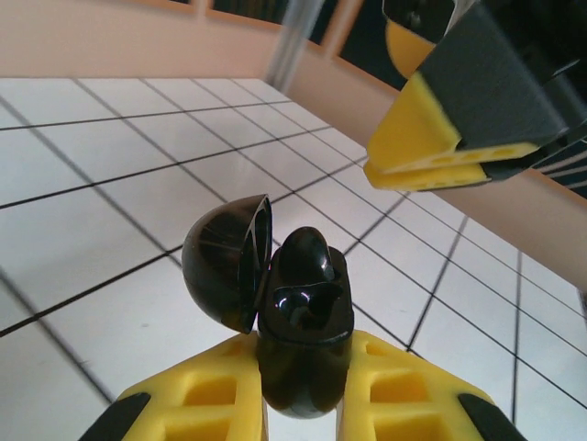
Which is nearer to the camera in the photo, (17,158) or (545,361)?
(17,158)

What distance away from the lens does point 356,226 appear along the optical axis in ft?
1.48

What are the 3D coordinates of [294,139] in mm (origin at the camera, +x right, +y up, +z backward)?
(5, 135, -588)

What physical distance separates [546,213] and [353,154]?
0.35 meters

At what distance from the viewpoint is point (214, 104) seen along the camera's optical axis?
0.57 metres

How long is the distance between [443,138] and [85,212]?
0.28 meters

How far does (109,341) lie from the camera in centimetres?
22.2

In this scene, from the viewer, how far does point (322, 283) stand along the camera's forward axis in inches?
3.22

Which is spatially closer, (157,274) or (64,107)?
(157,274)

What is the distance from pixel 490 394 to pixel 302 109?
570mm

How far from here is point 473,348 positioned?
35.5 cm

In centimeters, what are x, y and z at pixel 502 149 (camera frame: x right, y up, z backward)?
(8.1, 2.8, -13.9)

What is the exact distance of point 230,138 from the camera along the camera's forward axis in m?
0.50

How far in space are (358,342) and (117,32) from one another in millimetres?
530

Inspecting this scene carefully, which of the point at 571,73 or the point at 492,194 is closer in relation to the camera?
the point at 571,73

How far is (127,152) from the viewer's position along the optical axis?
0.38m

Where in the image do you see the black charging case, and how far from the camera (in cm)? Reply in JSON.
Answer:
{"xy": [302, 313], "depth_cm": 8.1}

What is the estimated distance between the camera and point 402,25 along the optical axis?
21.2 cm
